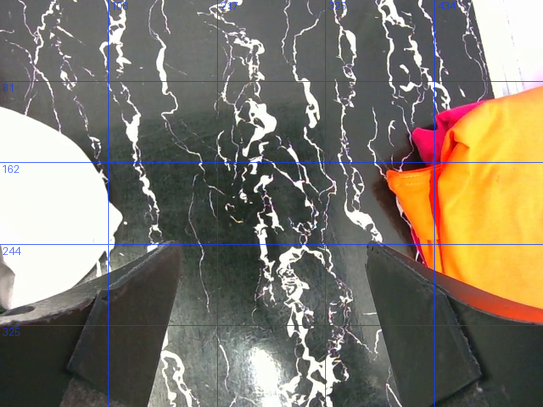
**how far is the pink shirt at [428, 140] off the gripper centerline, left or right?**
15.5 centimetres to the right

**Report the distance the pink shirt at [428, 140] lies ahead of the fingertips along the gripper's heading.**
18.0 centimetres

